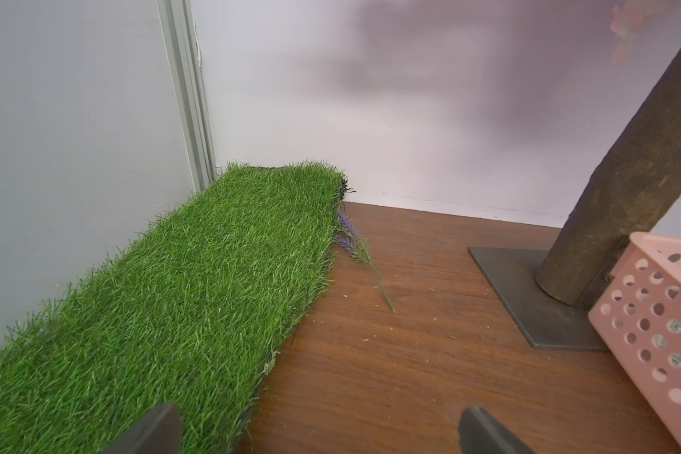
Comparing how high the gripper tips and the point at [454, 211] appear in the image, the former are lower.
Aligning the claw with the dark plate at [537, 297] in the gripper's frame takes 23.4cm to the right and 10.4cm down.
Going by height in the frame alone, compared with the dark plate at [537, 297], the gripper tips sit lower.
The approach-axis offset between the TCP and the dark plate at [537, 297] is 17.9cm.
